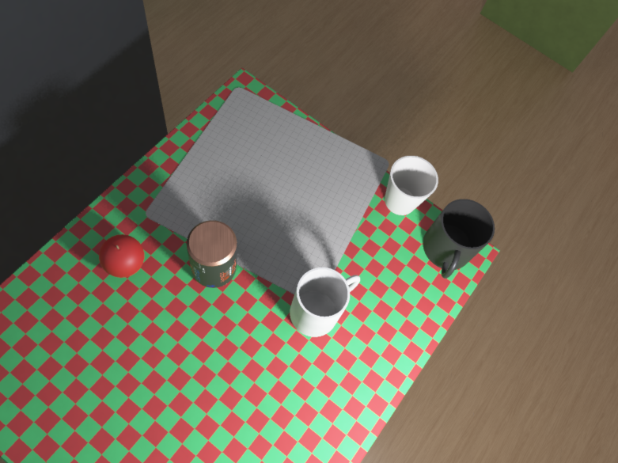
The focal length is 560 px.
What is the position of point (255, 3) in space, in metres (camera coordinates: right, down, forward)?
(-0.209, -0.897, 2.219)

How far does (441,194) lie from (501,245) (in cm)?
26.8

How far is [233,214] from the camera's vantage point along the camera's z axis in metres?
0.98

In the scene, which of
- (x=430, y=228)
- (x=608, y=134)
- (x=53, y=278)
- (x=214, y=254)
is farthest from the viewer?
(x=608, y=134)

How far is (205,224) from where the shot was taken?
0.85m

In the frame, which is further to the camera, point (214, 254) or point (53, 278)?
point (53, 278)

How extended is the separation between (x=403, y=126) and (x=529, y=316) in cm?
79.7

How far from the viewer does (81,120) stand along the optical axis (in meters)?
1.27

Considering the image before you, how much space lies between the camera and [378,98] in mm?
2103

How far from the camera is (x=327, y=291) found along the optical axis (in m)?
0.92

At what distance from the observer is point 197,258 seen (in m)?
0.82

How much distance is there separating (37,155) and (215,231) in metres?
0.60

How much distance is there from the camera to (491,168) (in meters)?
2.04

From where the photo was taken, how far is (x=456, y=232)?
1016 mm

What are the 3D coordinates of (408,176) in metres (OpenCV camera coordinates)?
(0.179, -0.098, 1.012)

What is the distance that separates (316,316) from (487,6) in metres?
1.95

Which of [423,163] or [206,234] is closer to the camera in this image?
[206,234]
